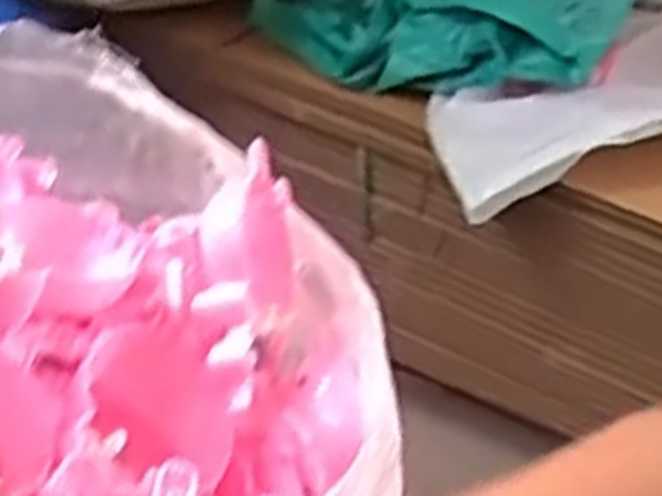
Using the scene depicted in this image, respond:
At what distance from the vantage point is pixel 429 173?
1.391 m

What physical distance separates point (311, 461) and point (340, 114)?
1.045 metres

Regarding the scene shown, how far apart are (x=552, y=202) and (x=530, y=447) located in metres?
0.436

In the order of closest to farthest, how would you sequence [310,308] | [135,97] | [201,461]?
[201,461] < [310,308] < [135,97]

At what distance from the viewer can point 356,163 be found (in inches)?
57.68

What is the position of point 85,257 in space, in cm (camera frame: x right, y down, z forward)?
(-9.1, 0.3, 44.6)

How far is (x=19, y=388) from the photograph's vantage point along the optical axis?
15.66 inches

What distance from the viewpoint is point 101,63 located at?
541mm

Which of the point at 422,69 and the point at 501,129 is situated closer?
the point at 501,129

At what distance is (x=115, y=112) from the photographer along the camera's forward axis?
53.9 cm

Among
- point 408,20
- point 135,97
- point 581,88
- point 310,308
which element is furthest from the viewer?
point 408,20

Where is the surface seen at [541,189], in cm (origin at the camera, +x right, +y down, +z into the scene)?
(23.3, -6.5, 131.0)

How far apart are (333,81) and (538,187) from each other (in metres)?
0.303

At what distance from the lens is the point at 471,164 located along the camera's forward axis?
4.364 ft

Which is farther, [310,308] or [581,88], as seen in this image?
[581,88]

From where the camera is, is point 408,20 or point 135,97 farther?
point 408,20

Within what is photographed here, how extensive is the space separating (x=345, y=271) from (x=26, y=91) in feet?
0.627

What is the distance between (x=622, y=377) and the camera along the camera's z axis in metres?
1.374

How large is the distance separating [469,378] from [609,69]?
454 mm

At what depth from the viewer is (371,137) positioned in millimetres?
1436

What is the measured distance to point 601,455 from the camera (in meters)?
0.326

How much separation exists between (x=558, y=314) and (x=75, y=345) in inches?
39.82

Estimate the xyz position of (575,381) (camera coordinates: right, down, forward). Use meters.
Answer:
(0.289, 0.158, 1.413)
